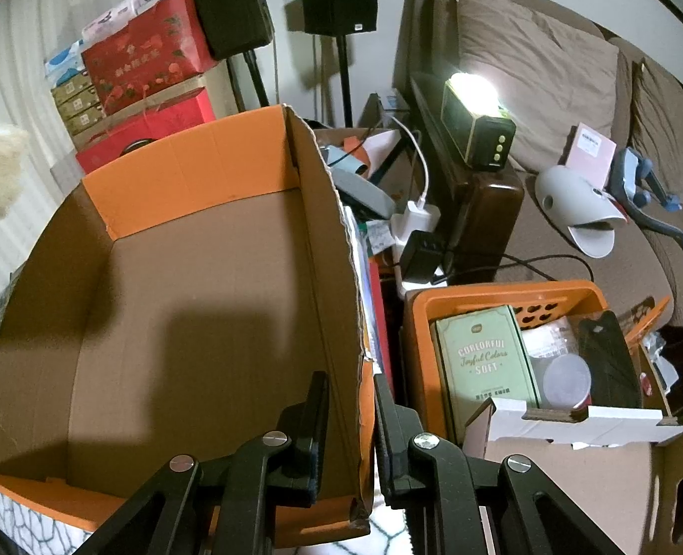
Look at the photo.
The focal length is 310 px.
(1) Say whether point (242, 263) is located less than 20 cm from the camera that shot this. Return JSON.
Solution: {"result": false}
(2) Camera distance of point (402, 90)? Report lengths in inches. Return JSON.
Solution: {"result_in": 32.7}
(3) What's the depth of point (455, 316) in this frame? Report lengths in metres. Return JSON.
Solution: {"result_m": 0.277}
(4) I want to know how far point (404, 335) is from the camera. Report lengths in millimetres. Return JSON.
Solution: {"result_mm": 313}
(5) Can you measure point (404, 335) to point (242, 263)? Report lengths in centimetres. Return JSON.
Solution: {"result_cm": 17.8}
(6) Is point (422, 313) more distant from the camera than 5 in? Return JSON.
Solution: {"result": true}
